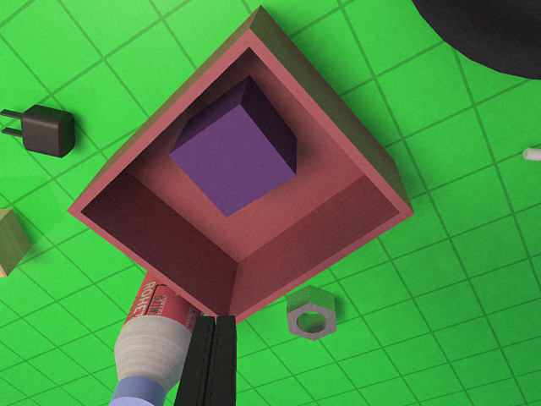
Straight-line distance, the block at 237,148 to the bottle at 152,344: 0.130 meters.
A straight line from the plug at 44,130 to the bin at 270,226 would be 0.162 meters long.
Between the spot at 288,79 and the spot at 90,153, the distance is 0.167 meters.
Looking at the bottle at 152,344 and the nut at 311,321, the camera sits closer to the bottle.
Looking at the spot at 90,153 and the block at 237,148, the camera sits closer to the block at 237,148.
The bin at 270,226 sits 0.322 meters from the camera.
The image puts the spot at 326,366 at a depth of 0.410 meters.
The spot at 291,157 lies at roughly 0.249 meters from the camera.
